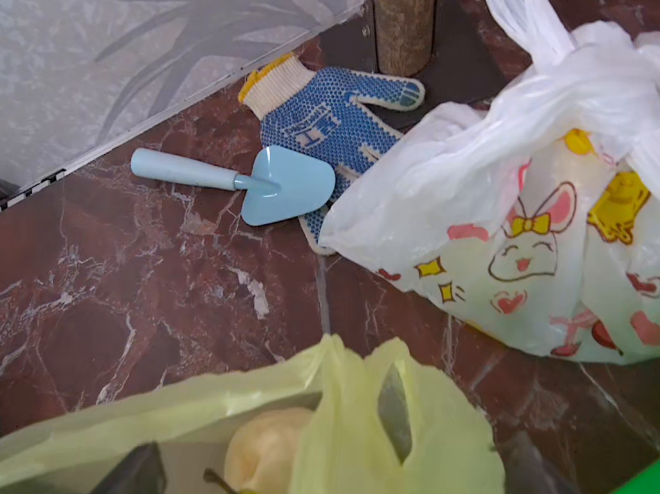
[request] How far away along the pointing direction is the pale blue trowel at column 261, row 184 from the gripper fingertips?
1) 0.300 m 2) 0.608 m
[reply] 1
[request] Going 0.06 m along the direction the fingers point: short of the knot at column 594, row 82 still?
1) Yes 2) No
[reply] 1
[request] how far is the blue dotted glove at column 327, row 123 in front of gripper along the direction its pointing
1) 0.720 m 2) 0.340 m
[reply] 2
[request] sideways move needed to align with the pale blue trowel at column 261, row 184?
1) left: 0.064 m 2) right: 0.064 m
[reply] 1
[request] how far r the fingers from the white rabbit-print bag at column 561, row 229
1) 0.107 m 2) 0.206 m
[reply] 2
